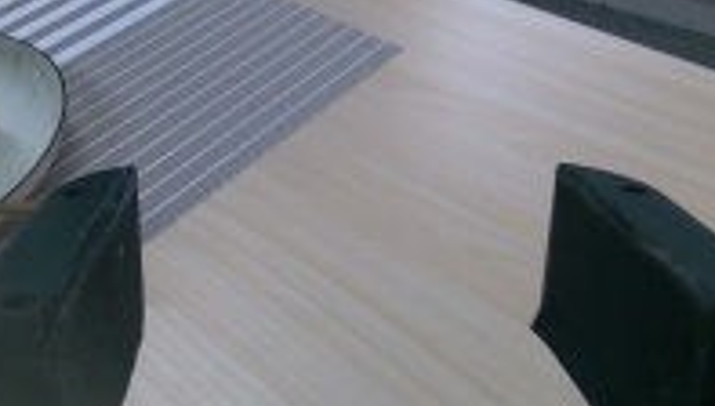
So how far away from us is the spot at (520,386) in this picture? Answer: ~29.5 cm
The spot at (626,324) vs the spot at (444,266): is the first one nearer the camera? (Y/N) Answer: Y
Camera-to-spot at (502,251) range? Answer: ~34.0 cm
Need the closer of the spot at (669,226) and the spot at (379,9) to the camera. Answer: the spot at (669,226)
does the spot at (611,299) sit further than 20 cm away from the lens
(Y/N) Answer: N
